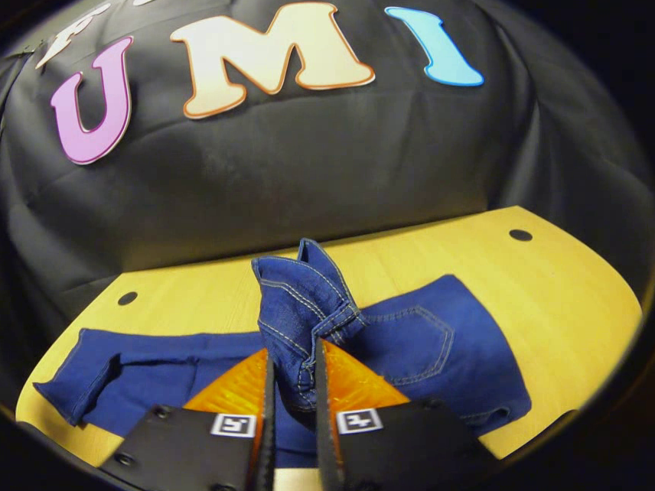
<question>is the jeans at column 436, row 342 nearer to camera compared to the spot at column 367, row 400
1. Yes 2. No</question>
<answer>2. No</answer>
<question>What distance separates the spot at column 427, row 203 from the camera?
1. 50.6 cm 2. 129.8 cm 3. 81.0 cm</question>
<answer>1. 50.6 cm</answer>
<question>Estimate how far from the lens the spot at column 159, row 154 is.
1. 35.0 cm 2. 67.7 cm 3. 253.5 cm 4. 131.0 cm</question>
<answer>1. 35.0 cm</answer>
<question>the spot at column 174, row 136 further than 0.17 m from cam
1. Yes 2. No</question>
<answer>1. Yes</answer>
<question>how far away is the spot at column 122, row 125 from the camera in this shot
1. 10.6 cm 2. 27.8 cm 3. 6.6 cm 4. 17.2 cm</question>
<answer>2. 27.8 cm</answer>
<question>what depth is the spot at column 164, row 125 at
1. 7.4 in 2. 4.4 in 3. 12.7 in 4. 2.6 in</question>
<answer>3. 12.7 in</answer>
